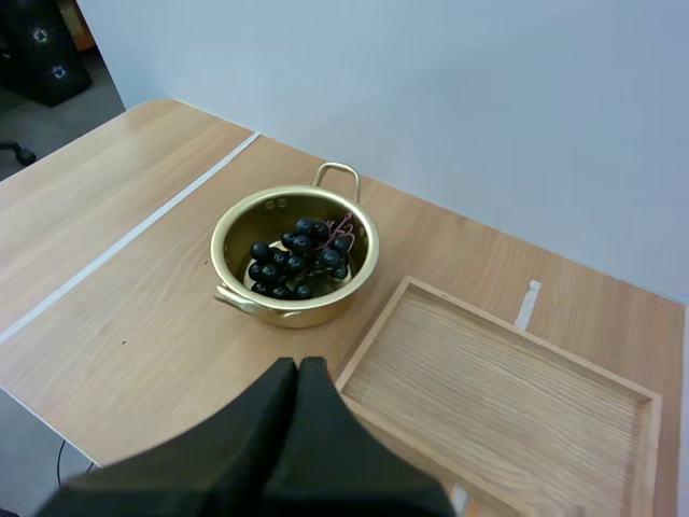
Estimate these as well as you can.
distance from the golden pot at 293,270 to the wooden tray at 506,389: 23 cm
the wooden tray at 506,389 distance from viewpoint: 39 cm
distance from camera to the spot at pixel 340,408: 8 cm
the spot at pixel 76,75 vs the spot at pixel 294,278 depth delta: 153 cm
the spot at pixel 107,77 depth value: 212 cm
